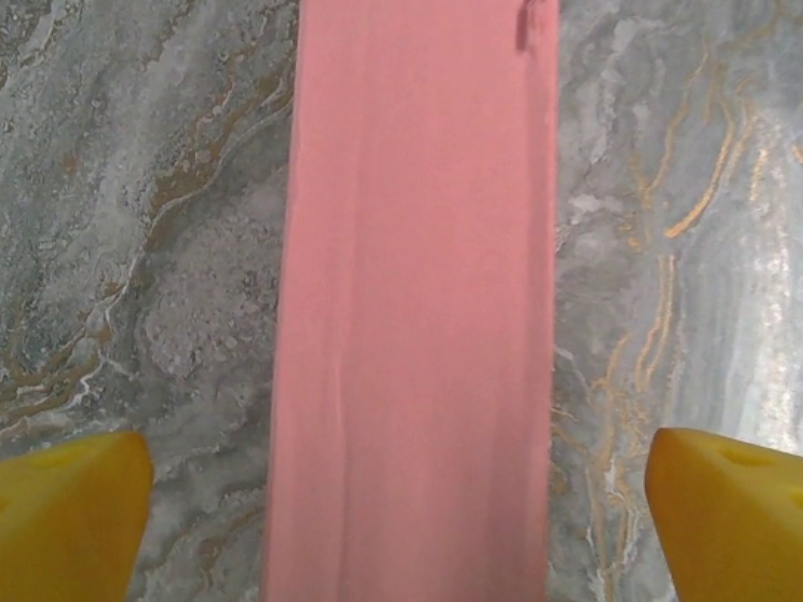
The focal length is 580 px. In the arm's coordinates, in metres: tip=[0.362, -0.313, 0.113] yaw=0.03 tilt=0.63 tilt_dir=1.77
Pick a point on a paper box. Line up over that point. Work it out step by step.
Paper box: pixel (419, 262)
Going straight down, the gripper lands at: (396, 466)
Gap right in the image ≈ 0.005 m
Gap up in the image ≈ 0.032 m
Image right, in the arm's axes = (cos(yaw), sin(yaw)) = (cos(0.03), sin(0.03)) = (1.000, 0.030)
Image up, in the arm's axes = (-sin(yaw), cos(yaw)) = (-0.030, 1.000)
Move = gap right * image right + gap up * image up = 0.005 * (1.000, 0.030) + 0.032 * (-0.030, 1.000) = (0.004, 0.032) m
New position = tip + move = (0.362, -0.313) + (0.004, 0.032) = (0.366, -0.281) m
Length of the move = sqrt(0.004^2 + 0.032^2) = 0.032 m
Already lined up (within 0.02 m)? 0.032 >= 0.02, so no
